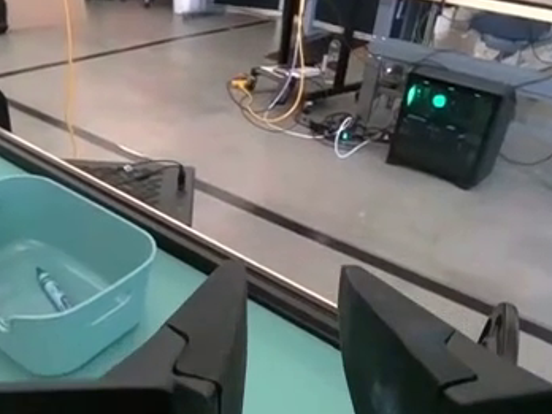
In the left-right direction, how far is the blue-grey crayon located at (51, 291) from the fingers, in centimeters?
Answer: left by 15.3 cm
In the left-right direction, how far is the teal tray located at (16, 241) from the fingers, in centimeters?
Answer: left by 19.5 cm
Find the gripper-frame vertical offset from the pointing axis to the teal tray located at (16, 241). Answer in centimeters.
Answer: down by 11.7 cm
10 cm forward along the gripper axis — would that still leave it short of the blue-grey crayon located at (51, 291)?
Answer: yes
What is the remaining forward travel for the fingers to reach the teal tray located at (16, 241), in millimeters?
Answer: ~267 mm
